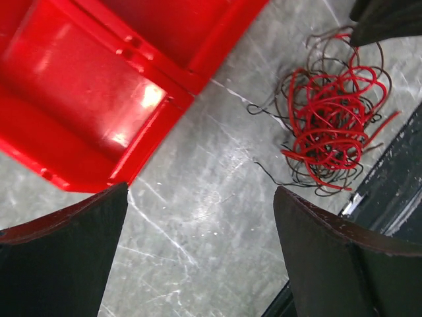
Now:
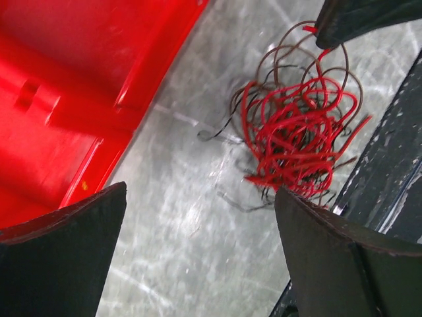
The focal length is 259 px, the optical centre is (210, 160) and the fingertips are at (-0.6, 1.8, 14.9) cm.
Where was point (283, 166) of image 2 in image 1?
[319, 141]
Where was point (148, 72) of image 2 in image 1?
[217, 47]
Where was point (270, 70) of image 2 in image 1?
[315, 61]
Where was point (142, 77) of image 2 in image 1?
[213, 50]
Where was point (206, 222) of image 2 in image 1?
[239, 190]
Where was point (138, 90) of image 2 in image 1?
[207, 61]
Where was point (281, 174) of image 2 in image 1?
[316, 148]
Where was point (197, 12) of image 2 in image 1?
[261, 4]
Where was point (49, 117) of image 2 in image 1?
[143, 69]
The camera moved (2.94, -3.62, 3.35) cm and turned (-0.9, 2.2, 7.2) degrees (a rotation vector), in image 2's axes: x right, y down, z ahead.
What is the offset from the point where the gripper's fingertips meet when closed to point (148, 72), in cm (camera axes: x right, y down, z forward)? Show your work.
In image 1: (217, 47)
Lens distortion: small
Without the rotation = (217, 47) rotated by (0.9, -2.2, -7.2) degrees = (193, 43)
Parallax in x = 193 - 148 = 45 px
Pixels from centre = 193 - 210 = -17 px
Depth = (focal length × move right - pixels from centre × move ahead) / parallax = (259 × 2.94 - (-17) × 3.35) / 45 = (761.46 - (-56.95)) / 45 = 818.41 / 45 = 18.2 cm
Right of the camera = (x - centre x) × depth / focal length = (148 - 210) × 18.2 / 259 = -4.4 cm
Down from the camera = (y - centre y) × depth / focal length = (72 - 160) × 18.2 / 259 = -6.2 cm
Offset = (right, down, depth) - fingertips = (-4.4, -6.2, 18.2) - (-0.6, 1.8, 14.9) = (-3.8, -8.0, 3.3) cm
Is that point where the fingertips would close? no
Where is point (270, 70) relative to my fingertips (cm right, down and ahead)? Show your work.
In image 1: (315, 61)
Lens distortion: small
Without the rotation = (315, 61) rotated by (0.9, -2.2, -7.2) degrees = (291, 46)
Parallax in y = 46 - 70 = -24 px
Pixels from centre = 46 - 160 = -114 px
Depth = (focal length × move down - pixels from centre × move ahead) / parallax = (259 × (-3.62) - (-114) × 3.35) / (-24) = (-937.58 - (-381.9)) / (-24) = -555.68 / (-24) = 23.2 cm
Right of the camera = (x - centre x) × depth / focal length = (270 - 210) × 23.2 / 259 = 5.4 cm
Down from the camera = (y - centre y) × depth / focal length = (70 - 160) × 23.2 / 259 = -8.1 cm
Offset = (right, down, depth) - fingertips = (5.4, -8.1, 23.2) - (-0.6, 1.8, 14.9) = (6.0, -9.9, 8.3) cm
Is that point where the fingertips would close? no
